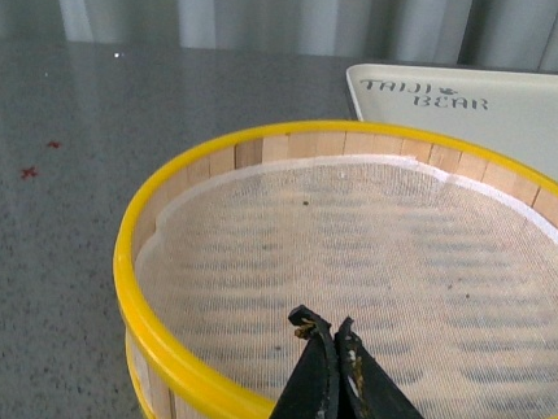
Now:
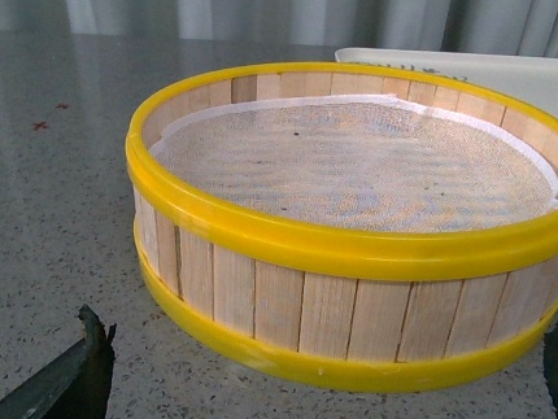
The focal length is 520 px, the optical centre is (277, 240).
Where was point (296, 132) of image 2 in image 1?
[305, 201]
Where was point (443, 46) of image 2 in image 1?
[460, 55]
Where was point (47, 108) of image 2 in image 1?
[38, 146]
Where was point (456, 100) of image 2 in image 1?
[482, 170]
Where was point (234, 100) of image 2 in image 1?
[237, 165]
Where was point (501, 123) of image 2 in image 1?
[533, 203]
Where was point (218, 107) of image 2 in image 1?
[220, 175]
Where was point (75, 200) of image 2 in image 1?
[64, 281]
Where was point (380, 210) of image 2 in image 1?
[399, 322]
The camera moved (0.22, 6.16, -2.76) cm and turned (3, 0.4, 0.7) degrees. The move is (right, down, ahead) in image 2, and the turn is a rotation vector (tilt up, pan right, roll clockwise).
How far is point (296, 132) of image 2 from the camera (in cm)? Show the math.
Same point in image 1: (305, 201)
Lens distortion: small
Corrected for the turn = (305, 201) rotated by (-3, -0.4, -0.7) degrees = (301, 228)
Shift in y = 228 - 132 = 96 px
Pixels from centre = 228 - 240 = -12 px
Depth = (focal length × move down - pixels from centre × move ahead) / shift = (520 × 6.16 - (-12) × (-2.76)) / 96 = (3203.2 - 33.12) / 96 = 3170.08 / 96 = 33.0 cm
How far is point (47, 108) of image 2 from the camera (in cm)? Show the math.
Same point in image 1: (38, 146)
Lens distortion: small
Corrected for the turn = (38, 146) rotated by (-3, -0.4, -0.7) degrees = (35, 177)
Shift in y = 177 - 108 = 69 px
Pixels from centre = 177 - 240 = -63 px
Depth = (focal length × move down - pixels from centre × move ahead) / shift = (520 × 6.16 - (-63) × (-2.76)) / 69 = (3203.2 - 173.88) / 69 = 3029.32 / 69 = 43.9 cm
